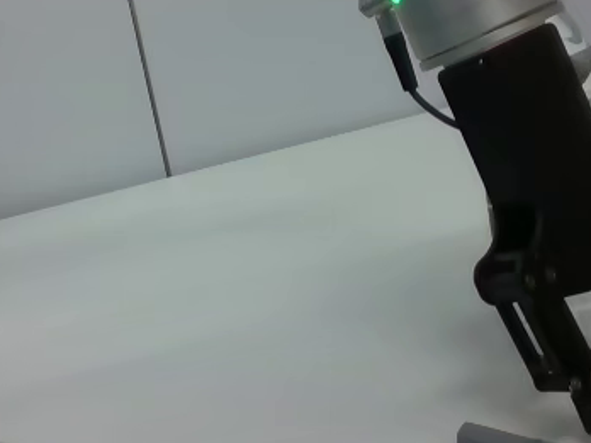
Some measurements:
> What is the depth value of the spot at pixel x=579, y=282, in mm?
Estimated at 379 millimeters.
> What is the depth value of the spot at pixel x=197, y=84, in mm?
Estimated at 917 millimeters.
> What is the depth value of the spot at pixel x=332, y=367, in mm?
Estimated at 502 millimeters.
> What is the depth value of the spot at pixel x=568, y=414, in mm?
Estimated at 425 millimeters.
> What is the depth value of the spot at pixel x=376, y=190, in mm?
Estimated at 770 millimeters.
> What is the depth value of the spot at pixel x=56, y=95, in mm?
Estimated at 879 millimeters.
